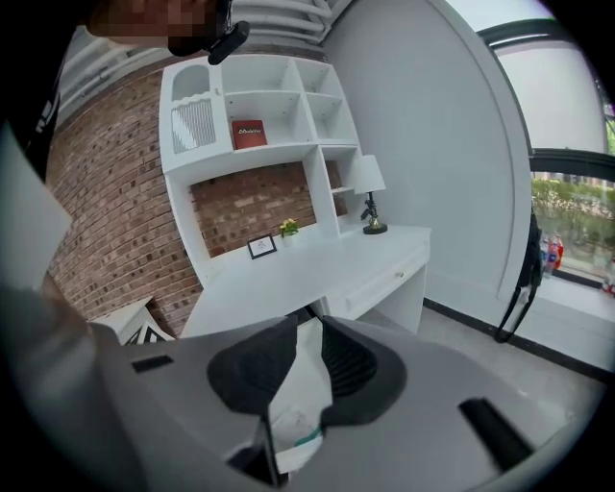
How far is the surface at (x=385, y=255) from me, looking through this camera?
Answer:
47.3cm.
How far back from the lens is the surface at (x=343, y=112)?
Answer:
72.0cm.
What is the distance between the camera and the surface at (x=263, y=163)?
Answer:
74.6cm.
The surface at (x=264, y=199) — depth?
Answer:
88.9cm.
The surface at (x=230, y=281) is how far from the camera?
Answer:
56.8cm.
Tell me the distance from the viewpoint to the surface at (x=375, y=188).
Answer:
61.9cm.
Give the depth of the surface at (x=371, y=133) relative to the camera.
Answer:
90.7cm.
